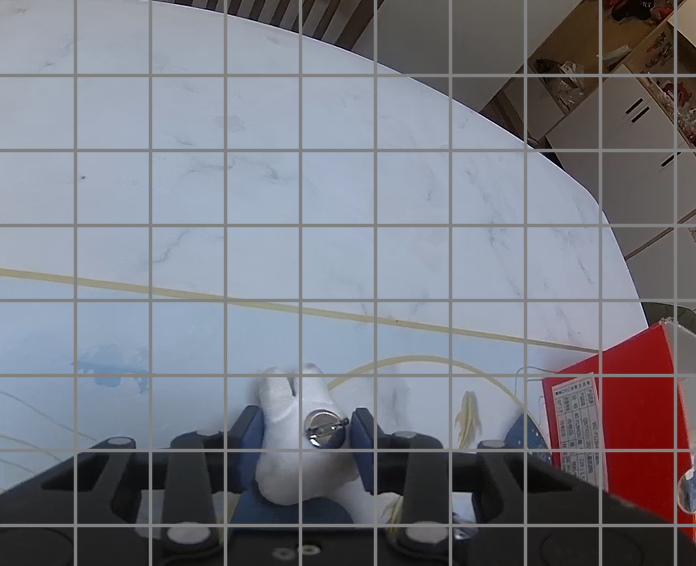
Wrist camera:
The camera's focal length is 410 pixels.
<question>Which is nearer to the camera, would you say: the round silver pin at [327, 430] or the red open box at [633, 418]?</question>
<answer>Of the round silver pin at [327, 430] and the red open box at [633, 418], the one in front from the camera's view is the round silver pin.</answer>
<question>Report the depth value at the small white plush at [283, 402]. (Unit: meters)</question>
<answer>The z-distance from the camera to the small white plush at [283, 402] is 0.150 meters.</answer>
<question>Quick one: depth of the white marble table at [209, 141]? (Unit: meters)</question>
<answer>The camera sees the white marble table at [209, 141] at a depth of 0.232 meters.</answer>
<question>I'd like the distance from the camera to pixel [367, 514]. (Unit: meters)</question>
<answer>From where the picture was taken, pixel [367, 514] is about 0.170 meters away.</answer>
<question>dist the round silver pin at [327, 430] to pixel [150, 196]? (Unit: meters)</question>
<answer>The distance separating the round silver pin at [327, 430] and pixel [150, 196] is roughly 0.150 meters.</answer>
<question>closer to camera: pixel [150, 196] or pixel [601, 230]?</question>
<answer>Between pixel [601, 230] and pixel [150, 196], the nearer to the camera turns out to be pixel [150, 196].</answer>
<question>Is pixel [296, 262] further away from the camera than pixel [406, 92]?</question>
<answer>no</answer>
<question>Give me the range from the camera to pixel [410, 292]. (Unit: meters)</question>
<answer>In this image, the depth of pixel [410, 292] is roughly 0.249 meters.</answer>
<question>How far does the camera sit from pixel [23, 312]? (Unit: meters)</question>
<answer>The estimated depth of pixel [23, 312] from the camera is 0.137 meters.</answer>
